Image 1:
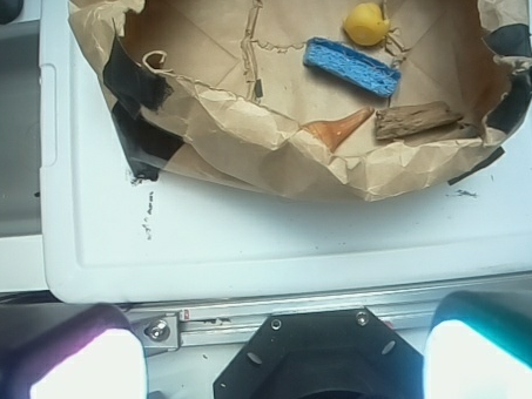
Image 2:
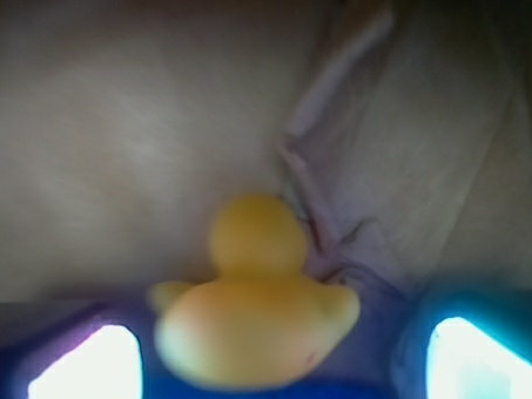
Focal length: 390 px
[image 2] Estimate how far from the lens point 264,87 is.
0.081m

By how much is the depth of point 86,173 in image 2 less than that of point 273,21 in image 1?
0.190m

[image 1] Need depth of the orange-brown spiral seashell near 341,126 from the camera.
0.266m

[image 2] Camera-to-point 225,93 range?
0.082m

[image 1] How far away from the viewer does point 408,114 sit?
0.265m

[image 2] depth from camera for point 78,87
0.087m

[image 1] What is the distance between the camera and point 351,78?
0.260m

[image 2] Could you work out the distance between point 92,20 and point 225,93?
0.035m

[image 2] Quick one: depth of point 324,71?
0.075m

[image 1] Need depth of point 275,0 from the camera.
0.275m

